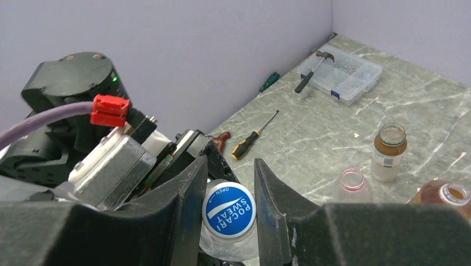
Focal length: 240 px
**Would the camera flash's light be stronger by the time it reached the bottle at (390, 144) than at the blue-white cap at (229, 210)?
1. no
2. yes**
1. no

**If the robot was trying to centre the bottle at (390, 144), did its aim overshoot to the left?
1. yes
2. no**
1. yes

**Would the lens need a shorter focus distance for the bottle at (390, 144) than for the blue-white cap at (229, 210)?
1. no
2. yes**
1. no

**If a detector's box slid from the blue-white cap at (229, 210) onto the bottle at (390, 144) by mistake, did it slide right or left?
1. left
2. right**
2. right

